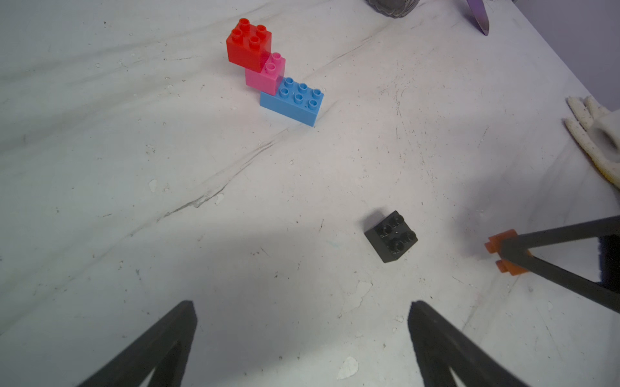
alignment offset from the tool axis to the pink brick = 38 mm left, 81 mm up
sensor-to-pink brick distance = 213 mm
